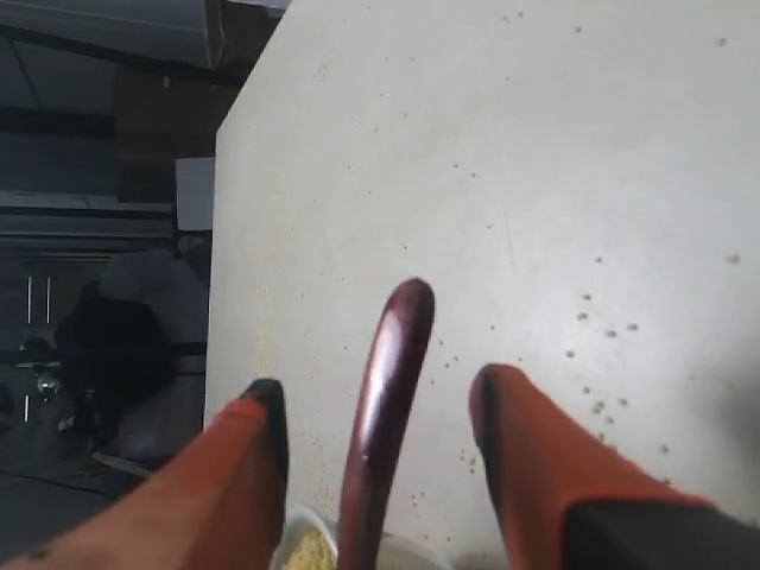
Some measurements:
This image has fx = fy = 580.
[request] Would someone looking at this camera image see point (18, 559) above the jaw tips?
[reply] Nope.
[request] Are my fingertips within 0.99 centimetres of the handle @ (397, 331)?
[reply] Nope.
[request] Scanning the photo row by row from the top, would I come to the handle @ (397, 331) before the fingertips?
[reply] Yep.
